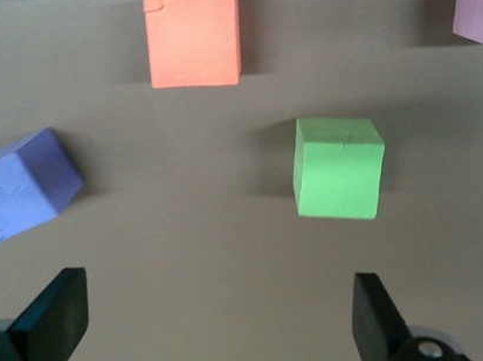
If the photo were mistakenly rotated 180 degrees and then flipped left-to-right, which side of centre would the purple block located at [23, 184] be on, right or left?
Left
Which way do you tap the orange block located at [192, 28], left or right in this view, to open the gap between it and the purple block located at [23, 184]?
Right
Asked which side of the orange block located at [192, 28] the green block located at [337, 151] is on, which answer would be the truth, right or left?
Right
